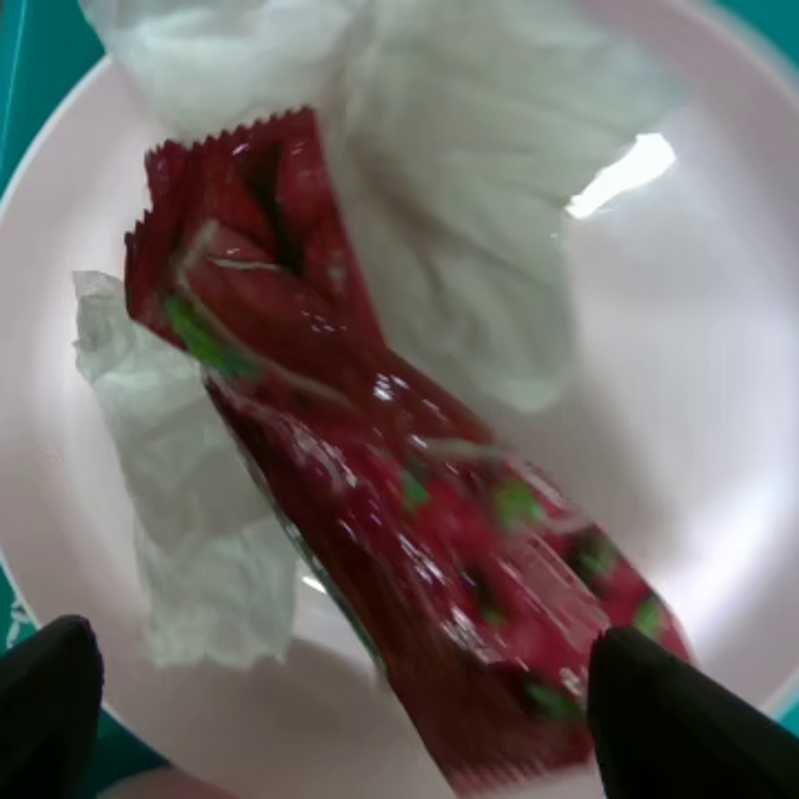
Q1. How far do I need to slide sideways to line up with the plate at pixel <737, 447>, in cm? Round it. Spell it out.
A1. Eight centimetres right

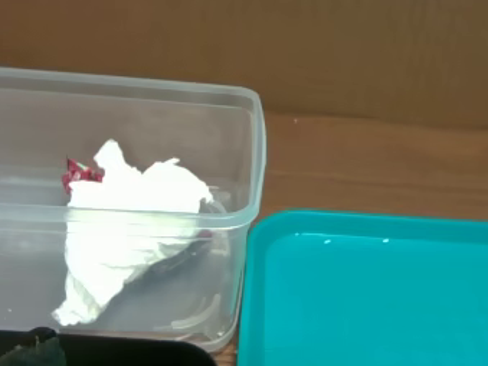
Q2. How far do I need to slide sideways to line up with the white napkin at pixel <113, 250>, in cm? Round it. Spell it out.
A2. Eleven centimetres left

